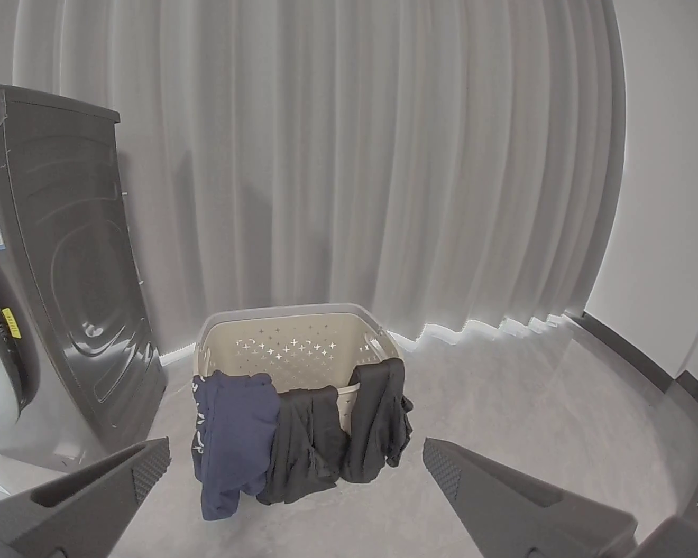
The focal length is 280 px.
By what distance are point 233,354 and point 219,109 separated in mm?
710

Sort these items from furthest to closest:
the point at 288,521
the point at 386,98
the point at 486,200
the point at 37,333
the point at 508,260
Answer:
the point at 508,260
the point at 486,200
the point at 386,98
the point at 288,521
the point at 37,333

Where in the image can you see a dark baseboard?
(649,362)

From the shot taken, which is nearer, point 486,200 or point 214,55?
point 214,55

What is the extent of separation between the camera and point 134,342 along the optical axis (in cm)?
55.6

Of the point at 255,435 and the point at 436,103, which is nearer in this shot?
the point at 255,435

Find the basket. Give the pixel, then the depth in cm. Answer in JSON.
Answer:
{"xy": [293, 346], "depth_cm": 67.0}

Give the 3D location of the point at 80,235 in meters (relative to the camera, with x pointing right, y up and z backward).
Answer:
(-0.493, 0.095, -0.361)

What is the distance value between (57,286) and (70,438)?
0.339 m

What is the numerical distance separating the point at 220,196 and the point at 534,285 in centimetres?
144.6

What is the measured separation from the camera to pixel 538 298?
130.8 centimetres

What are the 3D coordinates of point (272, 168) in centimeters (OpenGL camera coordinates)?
(-21.0, 32.6, -75.4)

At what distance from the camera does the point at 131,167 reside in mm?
621

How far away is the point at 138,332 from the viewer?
58.6cm

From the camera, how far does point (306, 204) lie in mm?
888

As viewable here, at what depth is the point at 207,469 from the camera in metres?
0.336

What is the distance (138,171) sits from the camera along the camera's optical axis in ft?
2.112

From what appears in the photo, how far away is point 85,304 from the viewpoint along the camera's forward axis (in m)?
0.370

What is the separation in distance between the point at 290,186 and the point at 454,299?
0.832 m
